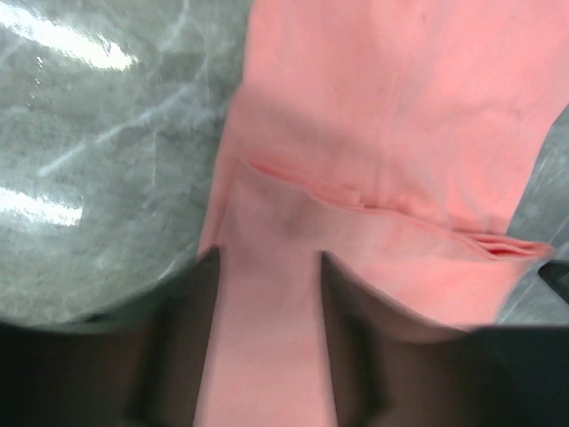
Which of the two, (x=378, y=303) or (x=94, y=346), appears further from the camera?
(x=378, y=303)

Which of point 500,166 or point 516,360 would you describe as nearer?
point 516,360

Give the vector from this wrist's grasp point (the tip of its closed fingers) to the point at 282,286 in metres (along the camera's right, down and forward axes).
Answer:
(0.005, 0.025, 0.065)

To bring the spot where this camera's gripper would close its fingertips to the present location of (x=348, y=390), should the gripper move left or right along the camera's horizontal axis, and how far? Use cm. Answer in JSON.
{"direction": "right", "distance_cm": 2.4}

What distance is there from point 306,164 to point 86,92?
115 mm

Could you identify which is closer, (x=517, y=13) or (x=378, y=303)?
(x=378, y=303)

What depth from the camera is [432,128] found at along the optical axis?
0.23 meters

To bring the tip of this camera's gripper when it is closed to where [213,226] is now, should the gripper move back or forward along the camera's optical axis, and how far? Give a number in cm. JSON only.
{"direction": "forward", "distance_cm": 4.5}

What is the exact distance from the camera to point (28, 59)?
14.6 centimetres

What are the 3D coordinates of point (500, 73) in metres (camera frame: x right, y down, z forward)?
(0.151, -0.099, 0.239)

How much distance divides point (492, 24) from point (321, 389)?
27.8 centimetres

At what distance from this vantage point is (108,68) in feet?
0.52

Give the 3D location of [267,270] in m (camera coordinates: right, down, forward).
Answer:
(-0.010, 0.033, 0.208)

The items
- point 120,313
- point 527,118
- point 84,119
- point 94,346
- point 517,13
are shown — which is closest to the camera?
point 94,346

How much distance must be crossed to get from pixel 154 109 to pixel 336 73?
0.330ft

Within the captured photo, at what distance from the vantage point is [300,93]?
0.626ft

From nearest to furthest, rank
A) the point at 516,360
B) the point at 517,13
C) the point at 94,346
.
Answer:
the point at 516,360
the point at 94,346
the point at 517,13

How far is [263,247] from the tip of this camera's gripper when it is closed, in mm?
53

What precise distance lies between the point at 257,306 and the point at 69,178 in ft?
0.41

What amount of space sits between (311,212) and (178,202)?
0.244 ft

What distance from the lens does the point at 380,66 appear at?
0.20 metres

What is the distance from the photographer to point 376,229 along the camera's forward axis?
8.69 inches

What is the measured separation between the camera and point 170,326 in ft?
0.31

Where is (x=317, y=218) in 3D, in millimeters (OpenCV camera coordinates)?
(20, 2, 204)

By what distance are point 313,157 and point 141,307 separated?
14.2 centimetres

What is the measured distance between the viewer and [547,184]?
0.29 meters

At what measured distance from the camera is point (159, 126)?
6.81 inches
